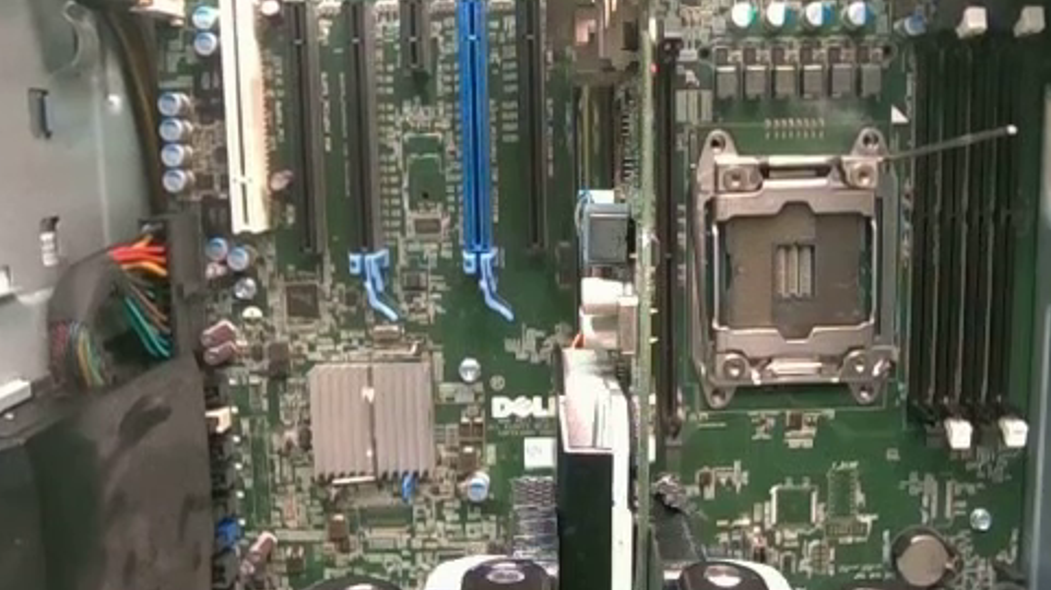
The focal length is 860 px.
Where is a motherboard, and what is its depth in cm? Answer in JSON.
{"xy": [385, 272], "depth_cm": 31.8}
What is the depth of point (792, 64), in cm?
31.0
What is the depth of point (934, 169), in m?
0.314
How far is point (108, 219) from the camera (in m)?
0.289
